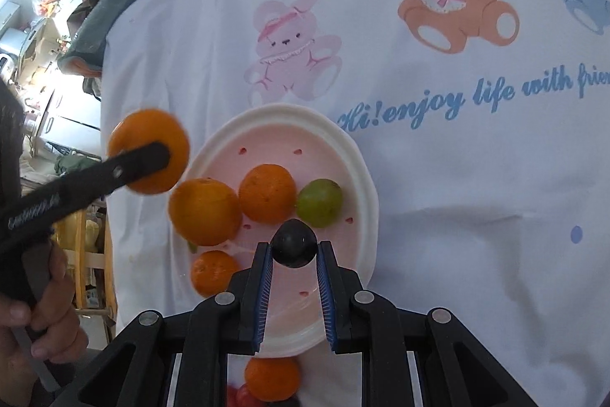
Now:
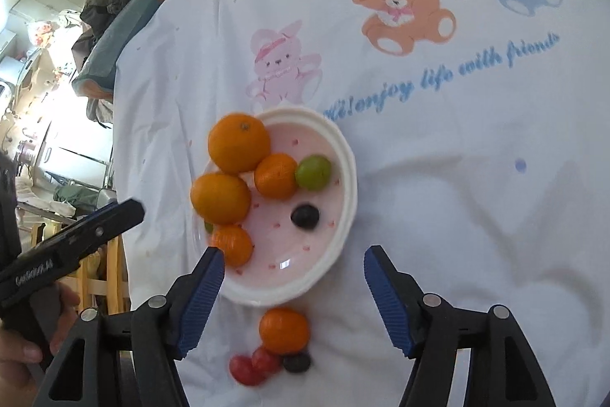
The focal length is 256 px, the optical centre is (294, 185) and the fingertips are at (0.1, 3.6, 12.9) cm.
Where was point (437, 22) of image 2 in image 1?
[496, 17]
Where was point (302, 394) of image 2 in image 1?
out of view
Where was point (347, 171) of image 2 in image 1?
[365, 207]
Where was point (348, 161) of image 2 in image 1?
[366, 194]
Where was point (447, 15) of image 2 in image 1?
[508, 10]
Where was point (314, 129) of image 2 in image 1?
[324, 141]
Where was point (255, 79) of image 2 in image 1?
[256, 62]
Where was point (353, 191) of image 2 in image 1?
[371, 235]
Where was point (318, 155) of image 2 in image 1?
[327, 180]
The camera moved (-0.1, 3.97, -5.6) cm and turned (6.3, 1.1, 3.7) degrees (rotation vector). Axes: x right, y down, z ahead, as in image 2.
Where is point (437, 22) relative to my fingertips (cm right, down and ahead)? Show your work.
In image 1: (496, 17)
Lens distortion: too large to triangulate
Depth ≈ 19.0 cm
Right of the camera ≈ 14.6 cm
Down from the camera ≈ -16.5 cm
From the fingertips = (right, down, depth) − fingertips = (14.6, -16.5, 19.0) − (0.1, 3.6, 12.9) = (14.5, -20.1, 6.1) cm
Would the fingertips close on that exact spot? no
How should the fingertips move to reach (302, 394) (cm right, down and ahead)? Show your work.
In image 1: out of view, so can't triangulate
Depth ≈ 17.2 cm
Right of the camera ≈ 0.7 cm
Down from the camera ≈ 18.8 cm
From the fingertips = (right, down, depth) − fingertips = (0.7, 18.8, 17.2) − (0.1, 3.6, 12.9) = (0.6, 15.2, 4.3) cm
Would the fingertips close on that exact spot? no
